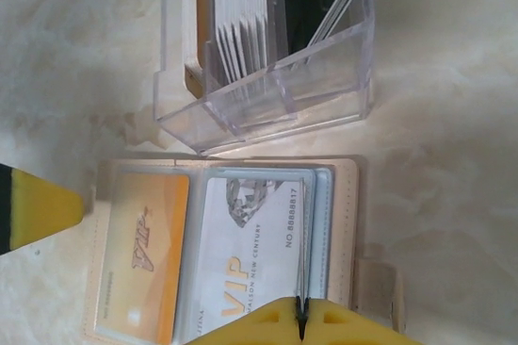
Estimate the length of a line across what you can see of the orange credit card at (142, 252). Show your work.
Physical size ≈ 8.9 cm
Edge pixels: (133, 336), (151, 173)
Apparent size = √((151 - 133)² + (336 - 173)²) = 164 px
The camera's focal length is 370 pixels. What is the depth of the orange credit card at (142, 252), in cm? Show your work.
Distance = focal length · physical size / apparent size = 370 · 8.9 / 164 = 20.1 cm
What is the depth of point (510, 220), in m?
0.13
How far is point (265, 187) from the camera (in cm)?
17.8
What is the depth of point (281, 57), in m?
0.12
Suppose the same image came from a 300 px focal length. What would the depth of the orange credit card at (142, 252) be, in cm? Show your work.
Distance = focal length · physical size / apparent size = 300 · 8.9 / 164 = 16.3 cm
